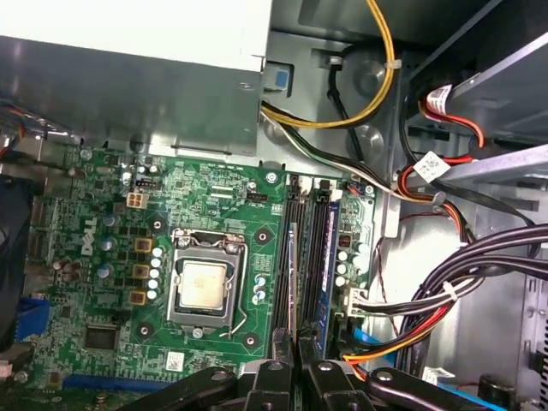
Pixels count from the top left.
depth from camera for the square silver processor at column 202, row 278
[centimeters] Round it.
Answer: 24 cm
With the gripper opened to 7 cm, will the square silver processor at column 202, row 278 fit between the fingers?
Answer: yes
